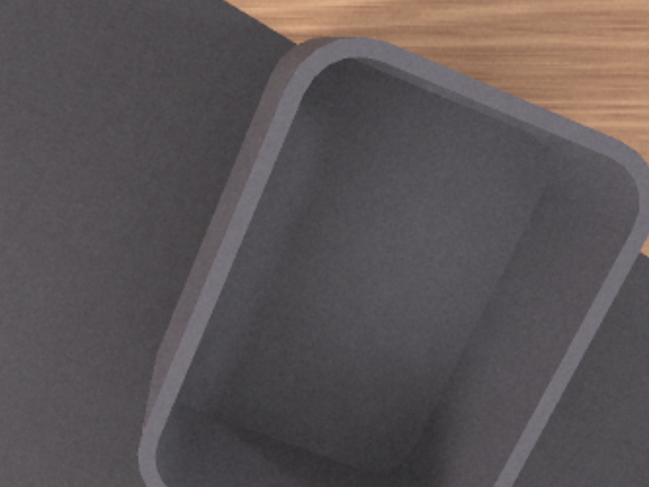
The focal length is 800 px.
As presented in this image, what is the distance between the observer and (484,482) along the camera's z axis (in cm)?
30.3

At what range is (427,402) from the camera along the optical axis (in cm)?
36.5

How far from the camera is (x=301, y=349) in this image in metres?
0.351

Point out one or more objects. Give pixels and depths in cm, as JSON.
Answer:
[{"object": "bin", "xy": [386, 310], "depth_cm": 35.2}]

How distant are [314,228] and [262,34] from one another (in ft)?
0.272

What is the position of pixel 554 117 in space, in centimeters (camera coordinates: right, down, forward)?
(7.2, -4.0, 26.4)

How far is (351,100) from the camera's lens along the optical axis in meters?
0.327

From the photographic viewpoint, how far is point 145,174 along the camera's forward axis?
326 mm

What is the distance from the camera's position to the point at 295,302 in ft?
1.133

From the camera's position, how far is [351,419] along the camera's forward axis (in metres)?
0.363

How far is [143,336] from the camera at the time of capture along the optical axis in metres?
0.343

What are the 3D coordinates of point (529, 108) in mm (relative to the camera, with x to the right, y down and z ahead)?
(64, -43, 262)
